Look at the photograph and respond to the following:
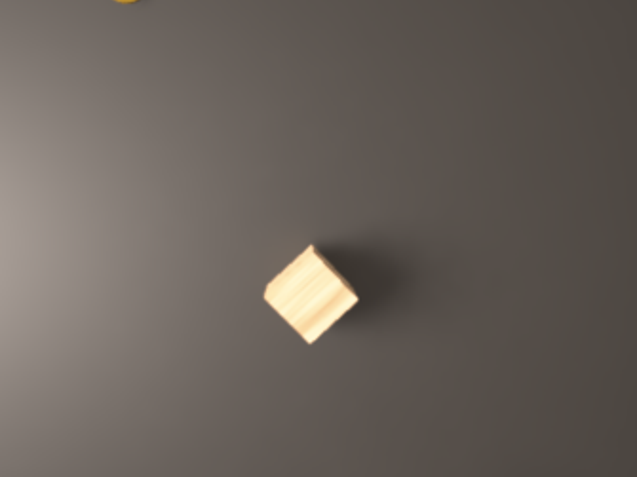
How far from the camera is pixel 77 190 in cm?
27.7

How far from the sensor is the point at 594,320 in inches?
11.41

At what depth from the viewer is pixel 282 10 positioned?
0.271m

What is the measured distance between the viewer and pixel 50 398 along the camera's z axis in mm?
287

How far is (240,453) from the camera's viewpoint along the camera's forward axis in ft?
0.959

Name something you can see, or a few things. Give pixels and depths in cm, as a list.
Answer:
- block [310, 293]: 25.4 cm

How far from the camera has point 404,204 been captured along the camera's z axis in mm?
281

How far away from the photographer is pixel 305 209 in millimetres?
280
